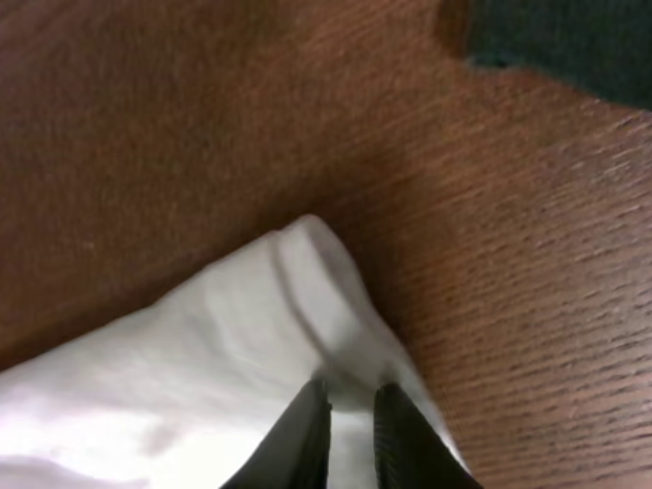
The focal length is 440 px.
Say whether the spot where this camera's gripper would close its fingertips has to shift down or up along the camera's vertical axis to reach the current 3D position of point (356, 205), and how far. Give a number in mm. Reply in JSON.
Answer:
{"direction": "up", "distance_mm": 43}

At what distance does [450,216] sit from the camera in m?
0.093

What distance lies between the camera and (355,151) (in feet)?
0.318

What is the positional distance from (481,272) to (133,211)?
8.9 cm

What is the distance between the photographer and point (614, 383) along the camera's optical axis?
0.088m

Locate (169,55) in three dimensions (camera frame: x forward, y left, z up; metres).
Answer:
(0.107, 0.037, 0.046)

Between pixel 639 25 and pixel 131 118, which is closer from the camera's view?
pixel 639 25

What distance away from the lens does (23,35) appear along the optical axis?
0.394ft

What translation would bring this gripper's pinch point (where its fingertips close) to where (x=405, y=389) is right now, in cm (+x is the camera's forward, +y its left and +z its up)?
(0.4, -1.3, 0.2)

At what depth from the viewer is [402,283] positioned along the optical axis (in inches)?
3.88

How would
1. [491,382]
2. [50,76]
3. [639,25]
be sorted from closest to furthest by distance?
1. [639,25]
2. [491,382]
3. [50,76]

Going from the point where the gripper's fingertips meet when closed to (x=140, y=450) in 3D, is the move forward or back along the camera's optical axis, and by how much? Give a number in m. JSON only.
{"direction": "forward", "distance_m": 0.035}

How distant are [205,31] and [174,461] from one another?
0.115m

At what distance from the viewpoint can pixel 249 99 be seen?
4.04 inches

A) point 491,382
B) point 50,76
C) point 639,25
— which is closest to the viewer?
point 639,25

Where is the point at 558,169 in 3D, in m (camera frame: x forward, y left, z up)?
(0.084, -0.046, 0.015)

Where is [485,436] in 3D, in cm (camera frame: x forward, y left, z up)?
(9.9, -3.7, -4.4)

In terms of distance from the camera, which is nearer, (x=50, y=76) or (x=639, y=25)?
(x=639, y=25)

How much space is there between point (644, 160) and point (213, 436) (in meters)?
0.120

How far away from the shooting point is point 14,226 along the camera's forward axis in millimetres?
134

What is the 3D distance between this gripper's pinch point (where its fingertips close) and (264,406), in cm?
2.8

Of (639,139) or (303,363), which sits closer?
(639,139)

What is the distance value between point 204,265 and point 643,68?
103 mm

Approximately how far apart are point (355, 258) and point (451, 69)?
0.148 feet

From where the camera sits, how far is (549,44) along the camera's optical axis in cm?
8.0

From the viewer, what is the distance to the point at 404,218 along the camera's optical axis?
0.096m

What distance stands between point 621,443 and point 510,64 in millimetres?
82
